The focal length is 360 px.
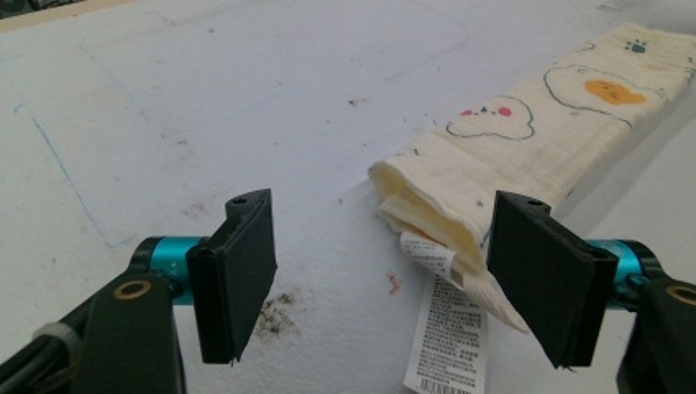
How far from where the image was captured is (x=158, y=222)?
0.595ft

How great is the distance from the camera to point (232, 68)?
10.75 inches

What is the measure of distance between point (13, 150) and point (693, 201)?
1.328 feet

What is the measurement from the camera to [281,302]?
159mm

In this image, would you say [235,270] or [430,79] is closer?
[235,270]

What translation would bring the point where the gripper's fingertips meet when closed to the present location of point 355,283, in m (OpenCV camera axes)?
(-0.006, 0.033, 0.053)

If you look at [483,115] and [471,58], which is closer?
[483,115]

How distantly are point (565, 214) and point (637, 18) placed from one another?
1.048ft

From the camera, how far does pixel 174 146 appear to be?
0.216 metres

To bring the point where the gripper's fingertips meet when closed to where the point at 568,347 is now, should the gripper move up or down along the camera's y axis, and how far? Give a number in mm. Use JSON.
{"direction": "down", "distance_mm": 23}

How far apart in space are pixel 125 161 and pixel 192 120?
48 millimetres

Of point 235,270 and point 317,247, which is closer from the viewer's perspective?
point 235,270

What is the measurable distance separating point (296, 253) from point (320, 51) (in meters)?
0.192

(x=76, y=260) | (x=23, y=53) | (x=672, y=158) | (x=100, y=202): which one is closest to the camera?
(x=76, y=260)

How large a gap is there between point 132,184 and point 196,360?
0.110 m

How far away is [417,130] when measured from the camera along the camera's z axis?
23.9cm

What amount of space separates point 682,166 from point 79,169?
373 millimetres

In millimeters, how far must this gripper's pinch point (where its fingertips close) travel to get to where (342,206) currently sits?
82

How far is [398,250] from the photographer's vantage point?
17.9 centimetres

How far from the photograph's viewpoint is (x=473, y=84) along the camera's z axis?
0.278 meters

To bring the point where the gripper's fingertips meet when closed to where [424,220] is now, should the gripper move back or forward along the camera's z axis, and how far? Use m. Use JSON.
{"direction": "forward", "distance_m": 0.050}

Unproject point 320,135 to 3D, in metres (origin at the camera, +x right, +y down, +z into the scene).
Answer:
(-0.018, -0.040, 0.230)

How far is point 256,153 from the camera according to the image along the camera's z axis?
21.6 centimetres

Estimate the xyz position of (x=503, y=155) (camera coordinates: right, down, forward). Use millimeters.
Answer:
(82, -22, 189)

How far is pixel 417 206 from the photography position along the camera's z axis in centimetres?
16.6

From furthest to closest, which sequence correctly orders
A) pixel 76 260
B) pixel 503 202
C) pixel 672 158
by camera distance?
pixel 672 158, pixel 76 260, pixel 503 202

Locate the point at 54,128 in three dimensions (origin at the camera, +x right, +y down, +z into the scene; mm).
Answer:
(-184, -43, 221)
